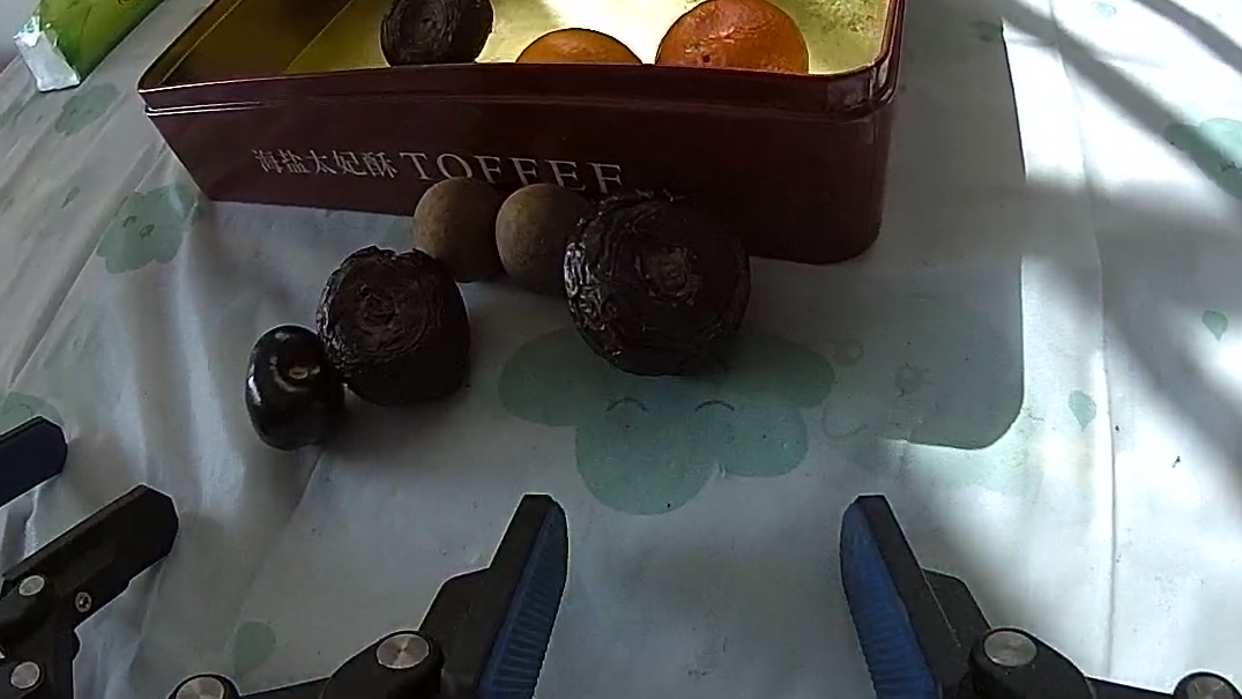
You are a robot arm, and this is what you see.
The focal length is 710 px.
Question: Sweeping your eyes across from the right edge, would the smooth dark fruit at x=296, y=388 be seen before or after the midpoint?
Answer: after

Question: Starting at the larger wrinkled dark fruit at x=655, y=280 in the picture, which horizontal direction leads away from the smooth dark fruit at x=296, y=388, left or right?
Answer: right

